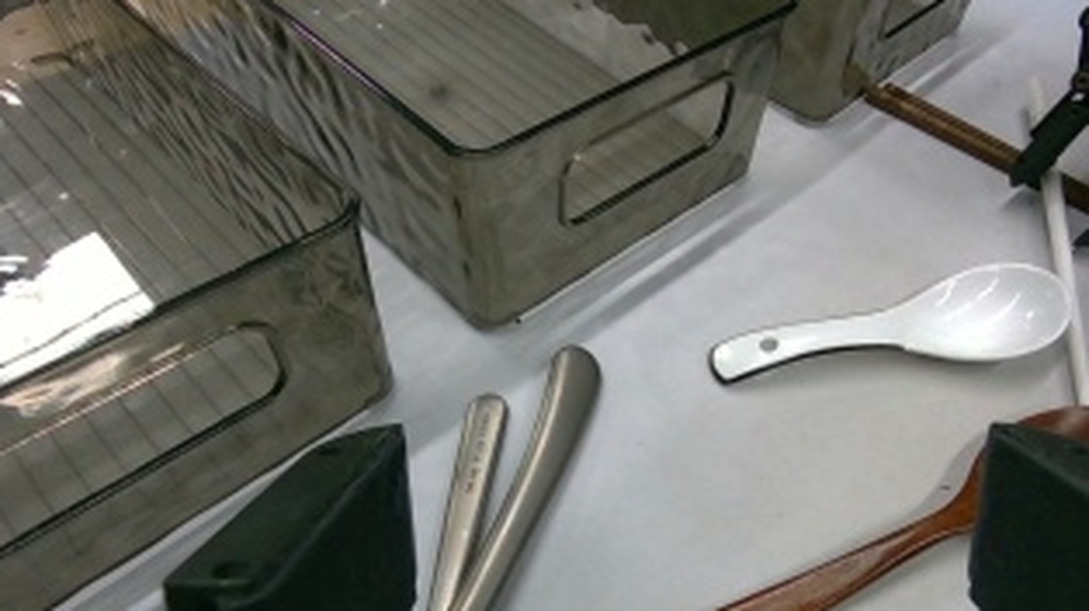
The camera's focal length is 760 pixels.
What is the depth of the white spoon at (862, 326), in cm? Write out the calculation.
Real size ~ 12.7 cm
Edge pixels: (724, 342), (1065, 304)
Apparent size = sqrt((1065 - 724)**2 + (342 - 304)**2) = 343 px
Distance = focal length * real size / apparent size = 760 * 12.7 / 343 = 28.1 cm
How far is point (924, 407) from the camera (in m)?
0.269
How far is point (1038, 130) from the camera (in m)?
0.319
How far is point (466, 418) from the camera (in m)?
0.247
